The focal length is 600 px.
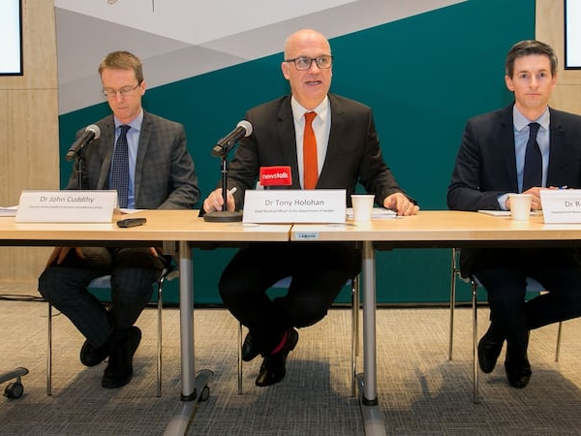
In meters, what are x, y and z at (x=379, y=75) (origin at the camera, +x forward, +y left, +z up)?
(3.92, -0.58, 0.94)

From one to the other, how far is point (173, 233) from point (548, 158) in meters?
1.67

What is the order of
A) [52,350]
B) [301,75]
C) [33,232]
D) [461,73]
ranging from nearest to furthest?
1. [33,232]
2. [301,75]
3. [52,350]
4. [461,73]

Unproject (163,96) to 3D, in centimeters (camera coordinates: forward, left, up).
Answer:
(404, 86, 82)

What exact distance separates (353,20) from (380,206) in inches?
69.1

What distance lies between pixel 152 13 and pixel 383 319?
254cm

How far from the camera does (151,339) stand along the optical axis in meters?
3.27

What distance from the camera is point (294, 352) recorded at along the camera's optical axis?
9.90ft

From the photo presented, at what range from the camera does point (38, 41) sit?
4.27m

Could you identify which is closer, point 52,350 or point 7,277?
point 52,350

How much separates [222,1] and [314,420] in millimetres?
2908

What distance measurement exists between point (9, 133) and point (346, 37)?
2516mm

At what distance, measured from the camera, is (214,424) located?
215cm

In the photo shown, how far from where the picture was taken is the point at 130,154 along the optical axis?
287 centimetres

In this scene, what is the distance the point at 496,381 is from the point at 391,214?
1002 mm

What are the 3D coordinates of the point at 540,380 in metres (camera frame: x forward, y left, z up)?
(2.55, -1.08, -0.70)

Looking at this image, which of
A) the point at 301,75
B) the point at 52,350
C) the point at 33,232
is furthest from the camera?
the point at 52,350

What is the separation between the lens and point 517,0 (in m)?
3.82

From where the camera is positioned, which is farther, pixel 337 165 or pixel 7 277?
pixel 7 277

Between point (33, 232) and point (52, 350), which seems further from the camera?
point (52, 350)

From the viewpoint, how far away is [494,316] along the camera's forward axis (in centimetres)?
228

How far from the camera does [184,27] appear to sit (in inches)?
160

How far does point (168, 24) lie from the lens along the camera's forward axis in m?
4.06
